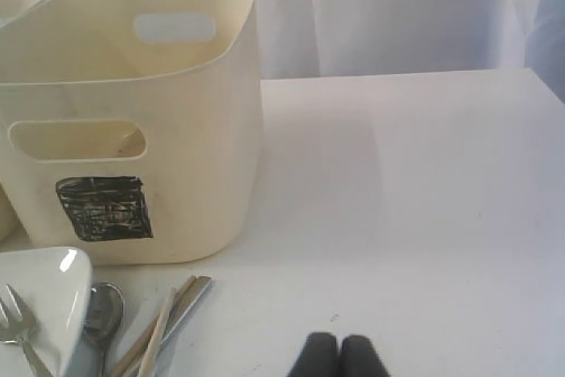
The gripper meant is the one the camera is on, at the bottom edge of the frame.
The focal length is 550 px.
The sideways correction needed to align the end effector with the large square white plate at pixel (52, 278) is 178 millimeters to the left.
The left-right offset of the spoon with respect to the end effector is 143 millimeters to the left.
In the pointing direction, the distance still to close between the jaws and the spoon is 210 millimeters.
